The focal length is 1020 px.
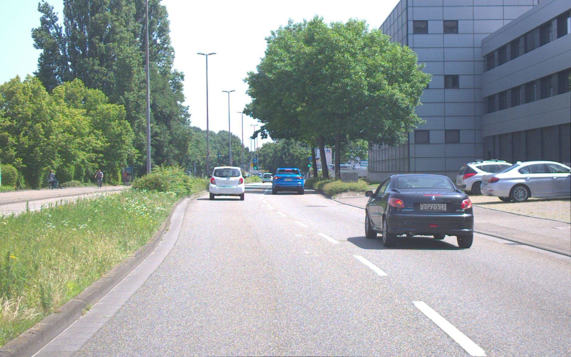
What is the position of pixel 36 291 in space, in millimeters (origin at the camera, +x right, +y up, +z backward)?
(-2387, -1118, -9853)

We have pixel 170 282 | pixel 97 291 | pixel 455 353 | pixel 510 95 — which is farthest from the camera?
pixel 510 95

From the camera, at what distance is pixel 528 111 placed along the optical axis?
69423 millimetres

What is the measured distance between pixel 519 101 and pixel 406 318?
6416cm

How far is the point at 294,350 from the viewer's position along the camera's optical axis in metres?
8.53

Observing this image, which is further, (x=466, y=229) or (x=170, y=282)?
(x=466, y=229)

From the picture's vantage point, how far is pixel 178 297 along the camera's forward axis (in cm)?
1202

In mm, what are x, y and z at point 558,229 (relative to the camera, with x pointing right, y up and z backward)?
(6450, -1268, -23884)

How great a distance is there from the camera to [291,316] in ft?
34.5

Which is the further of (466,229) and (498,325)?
(466,229)

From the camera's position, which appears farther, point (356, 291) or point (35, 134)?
point (35, 134)

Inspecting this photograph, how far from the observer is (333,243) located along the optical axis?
20701 millimetres

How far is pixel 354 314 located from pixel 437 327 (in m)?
1.10

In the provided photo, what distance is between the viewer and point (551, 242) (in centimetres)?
2049

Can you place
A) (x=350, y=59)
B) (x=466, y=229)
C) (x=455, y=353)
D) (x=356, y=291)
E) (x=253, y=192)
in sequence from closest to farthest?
(x=455, y=353), (x=356, y=291), (x=466, y=229), (x=253, y=192), (x=350, y=59)

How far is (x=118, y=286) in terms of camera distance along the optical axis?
1231cm

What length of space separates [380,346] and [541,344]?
141 cm

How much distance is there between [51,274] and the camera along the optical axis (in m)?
10.6

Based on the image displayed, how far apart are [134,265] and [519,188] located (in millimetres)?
24621

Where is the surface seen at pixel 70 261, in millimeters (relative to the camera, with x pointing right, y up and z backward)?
(-2634, -1061, -12579)

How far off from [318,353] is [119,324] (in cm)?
232

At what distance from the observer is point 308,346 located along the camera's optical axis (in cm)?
876

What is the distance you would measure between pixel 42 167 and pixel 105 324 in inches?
2729
